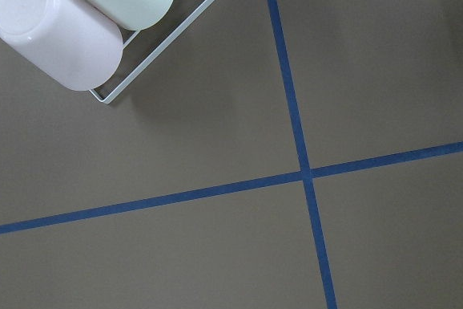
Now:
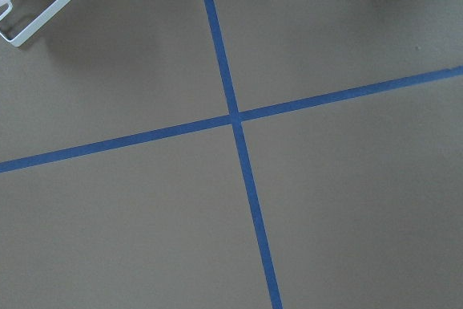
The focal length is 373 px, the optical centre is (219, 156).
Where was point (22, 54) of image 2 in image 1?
[112, 111]
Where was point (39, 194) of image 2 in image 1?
[126, 238]
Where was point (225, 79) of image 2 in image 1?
[297, 136]
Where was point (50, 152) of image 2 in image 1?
[135, 201]
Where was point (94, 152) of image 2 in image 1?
[173, 202]
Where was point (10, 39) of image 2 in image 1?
[102, 98]
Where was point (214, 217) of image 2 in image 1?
[283, 269]
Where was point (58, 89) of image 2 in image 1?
[142, 143]
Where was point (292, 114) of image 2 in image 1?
[365, 172]
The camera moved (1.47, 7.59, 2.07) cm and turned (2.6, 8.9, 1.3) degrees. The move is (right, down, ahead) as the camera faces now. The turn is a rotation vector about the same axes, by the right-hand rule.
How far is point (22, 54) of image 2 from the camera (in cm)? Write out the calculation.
Same point in image 1: (112, 111)
Lens distortion: small
With the camera's turn undone = (112, 111) rotated by (-2.6, -8.9, -1.3) degrees = (46, 129)
Shift in y = 129 − 54 = 75 px
Pixels from centre = 129 − 156 = -27 px
Depth = (focal length × move down − pixels from centre × move ahead) / shift = (373 × 7.59 − (-27) × 2.07) / 75 = (2831.07 − (-55.89)) / 75 = 2886.96 / 75 = 38.5 cm
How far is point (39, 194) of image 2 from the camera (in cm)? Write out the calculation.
Same point in image 1: (126, 238)
Lens distortion: small
With the camera's turn undone = (126, 238) rotated by (-2.6, -8.9, -1.3) degrees = (62, 264)
Shift in y = 264 − 194 = 70 px
Pixels from centre = 264 − 156 = 108 px
Depth = (focal length × move down − pixels from centre × move ahead) / shift = (373 × 7.59 − 108 × 2.07) / 70 = (2831.07 − 223.56) / 70 = 2607.51 / 70 = 37.3 cm
